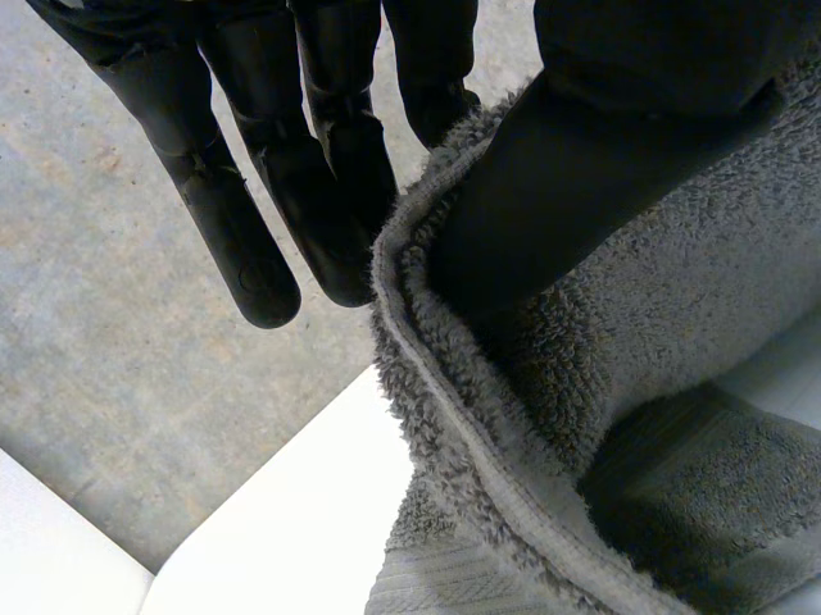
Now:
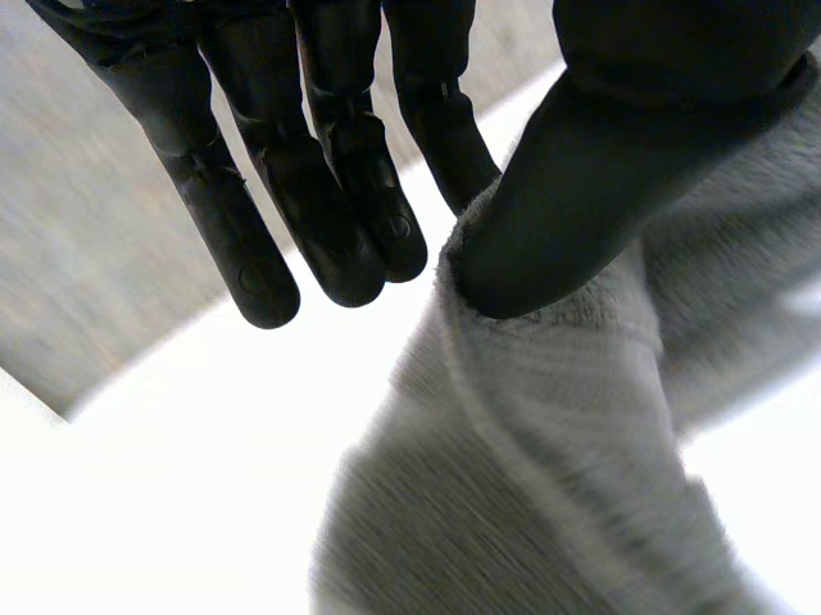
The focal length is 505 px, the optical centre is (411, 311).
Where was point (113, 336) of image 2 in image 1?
[198, 487]
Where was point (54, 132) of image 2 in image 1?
[140, 307]
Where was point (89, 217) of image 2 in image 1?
[171, 377]
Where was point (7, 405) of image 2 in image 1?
[105, 571]
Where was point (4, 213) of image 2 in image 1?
[101, 385]
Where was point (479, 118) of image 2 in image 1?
hidden
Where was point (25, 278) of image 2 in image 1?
[119, 442]
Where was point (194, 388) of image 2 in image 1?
[273, 541]
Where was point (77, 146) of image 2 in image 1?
[159, 316]
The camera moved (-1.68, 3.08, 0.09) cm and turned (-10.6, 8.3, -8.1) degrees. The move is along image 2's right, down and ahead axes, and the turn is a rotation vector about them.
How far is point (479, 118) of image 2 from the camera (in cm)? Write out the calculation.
In image 1: hidden, so can't triangulate
Depth by eye: about 73.6 cm
